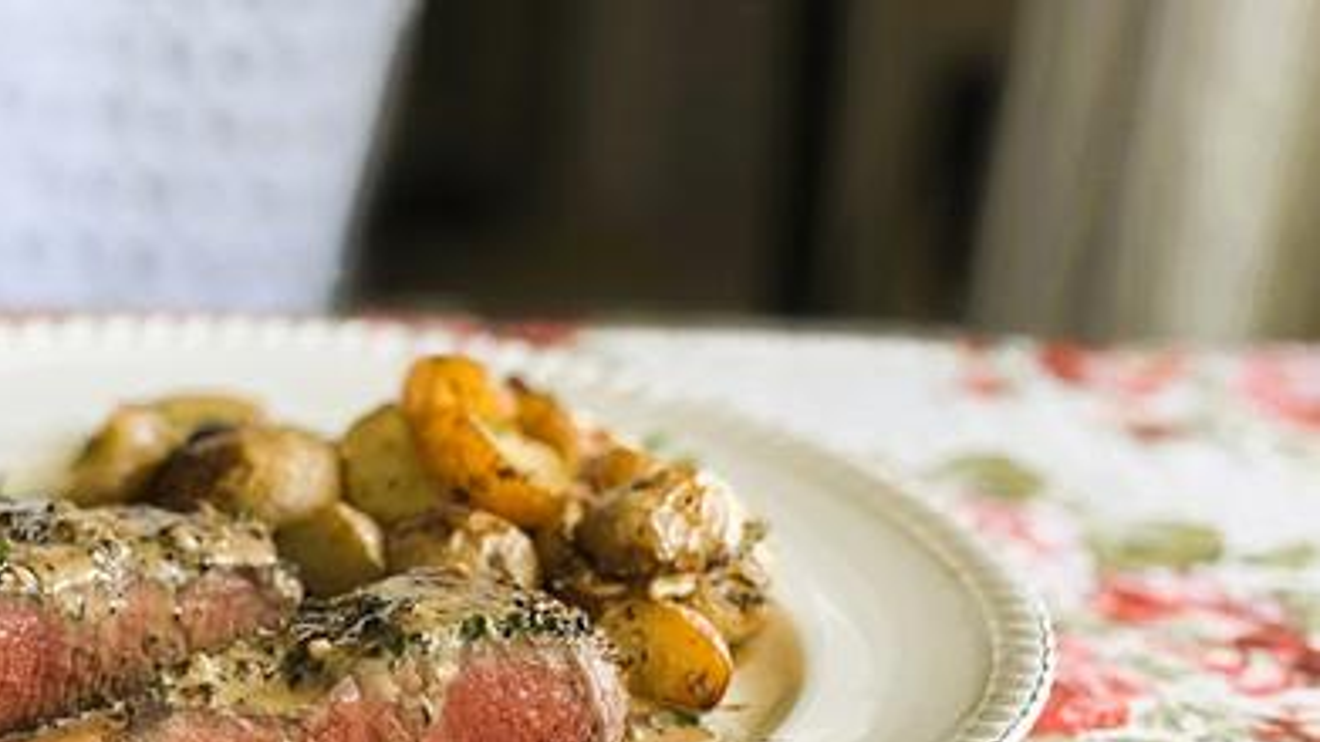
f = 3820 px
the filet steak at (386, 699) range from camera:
67.0 centimetres.
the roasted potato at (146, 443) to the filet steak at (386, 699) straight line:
14.8 centimetres.
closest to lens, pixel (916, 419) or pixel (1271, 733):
Pixel (1271, 733).
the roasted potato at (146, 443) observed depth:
79.9 centimetres.
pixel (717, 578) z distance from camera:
75.9 centimetres.
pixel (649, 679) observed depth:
73.0 centimetres.
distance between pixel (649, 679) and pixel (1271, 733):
13.3 centimetres.
